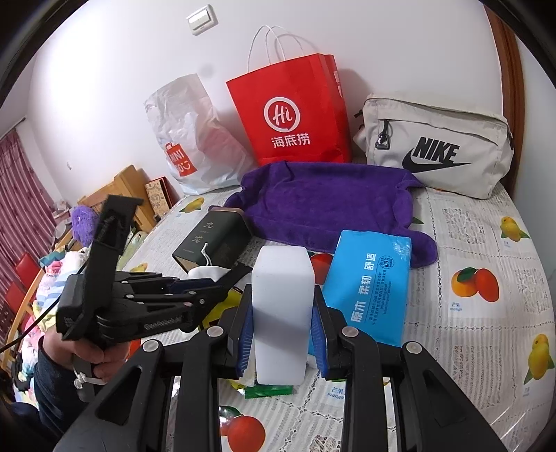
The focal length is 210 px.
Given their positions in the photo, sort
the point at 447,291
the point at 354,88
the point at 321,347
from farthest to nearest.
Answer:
the point at 354,88, the point at 447,291, the point at 321,347

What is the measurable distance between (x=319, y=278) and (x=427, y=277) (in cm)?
14.9

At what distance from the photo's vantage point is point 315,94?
351mm

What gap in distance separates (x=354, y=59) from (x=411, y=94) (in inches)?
6.81

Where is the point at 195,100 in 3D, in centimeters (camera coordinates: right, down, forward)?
(-20.3, -31.8, 39.6)

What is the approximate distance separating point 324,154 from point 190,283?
376mm

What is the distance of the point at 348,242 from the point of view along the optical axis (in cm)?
23.7

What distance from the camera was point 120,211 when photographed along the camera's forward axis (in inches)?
4.49

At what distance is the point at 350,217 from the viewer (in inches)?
13.58

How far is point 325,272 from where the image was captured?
0.29m

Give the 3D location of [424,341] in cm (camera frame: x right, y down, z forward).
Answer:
(15.4, 11.4, 17.4)

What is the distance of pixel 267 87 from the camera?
373 mm

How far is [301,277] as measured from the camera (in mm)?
96

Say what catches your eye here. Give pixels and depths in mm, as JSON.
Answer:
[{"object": "white foam block", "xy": [281, 309], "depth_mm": 98}]

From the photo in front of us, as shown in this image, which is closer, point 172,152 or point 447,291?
point 447,291

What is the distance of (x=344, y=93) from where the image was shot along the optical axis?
431 millimetres

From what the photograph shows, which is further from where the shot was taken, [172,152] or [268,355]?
[172,152]

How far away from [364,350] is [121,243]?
15.4 cm
